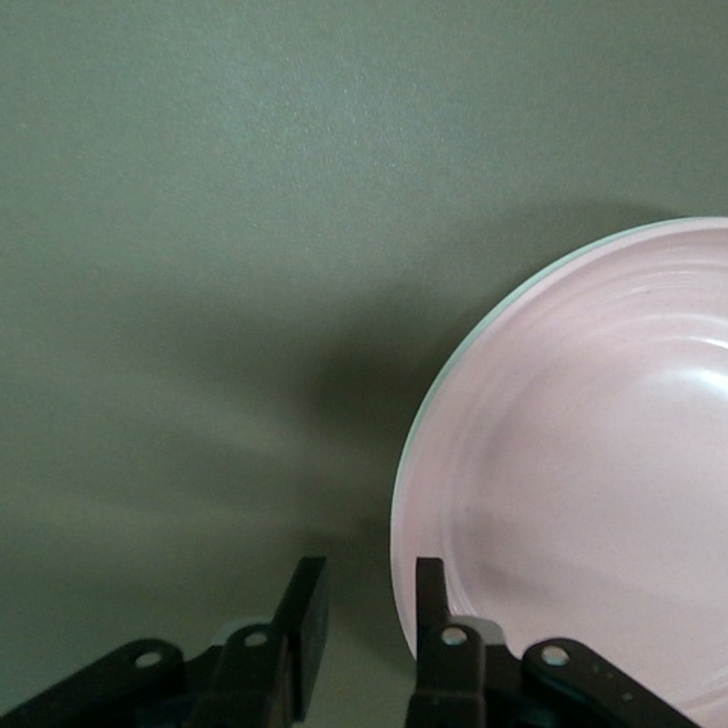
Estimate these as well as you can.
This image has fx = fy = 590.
From the jaws, how far left or right is the pink plate seen at (642, 473)?
(1) right by 3.7 inches
(2) left by 3.7 inches
Answer:
(1) right by 3.7 inches
How far in the gripper's pointing direction does the pink plate seen at (642, 473) lie beyond the fingertips?
(1) 2.6 inches
(2) 1.9 inches
Answer:
(2) 1.9 inches
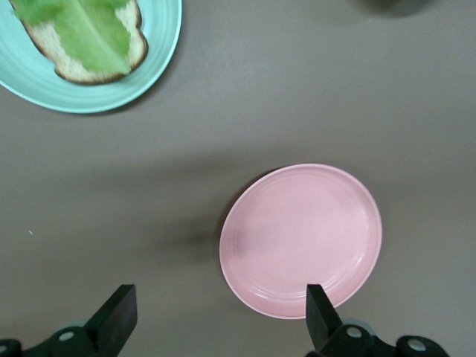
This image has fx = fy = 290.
From the jaws, how far left or right is the blue plate seen at (27, 72)?
(1) left by 7.6 inches
(2) right by 7.6 inches
Answer:
(1) left by 7.6 inches
How far in the gripper's pointing direction does the blue plate seen at (27, 72) lie beyond the fingertips?
(1) 1.2 inches
(2) 4.8 inches
(3) 2.4 inches
Answer:
(2) 4.8 inches
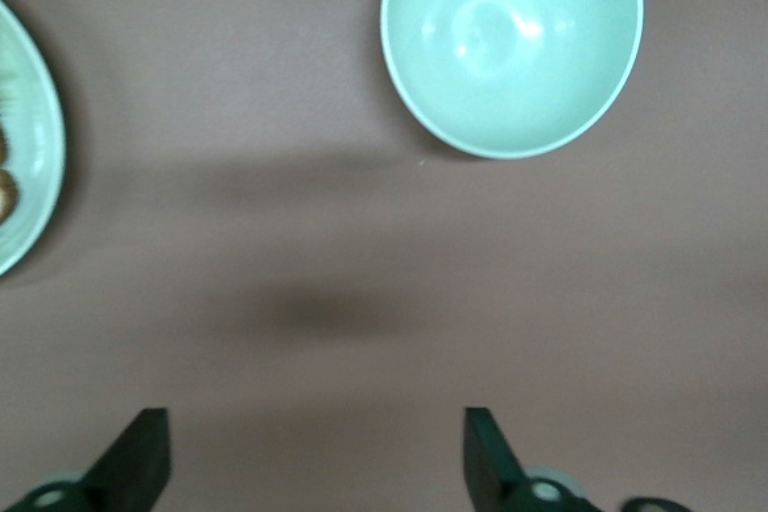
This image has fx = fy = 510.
From the jaws, how far left or right is the green bowl seen at (511, 4)?
(1) left by 4.0 inches
(2) right by 4.0 inches
Answer:
(2) right by 4.0 inches
How far in the gripper's pointing direction does the green bowl seen at (511, 4) lie beyond the fingertips?
(1) 1.2 inches
(2) 5.5 inches
(3) 2.5 inches
(4) 0.5 inches
Answer:
(2) 5.5 inches
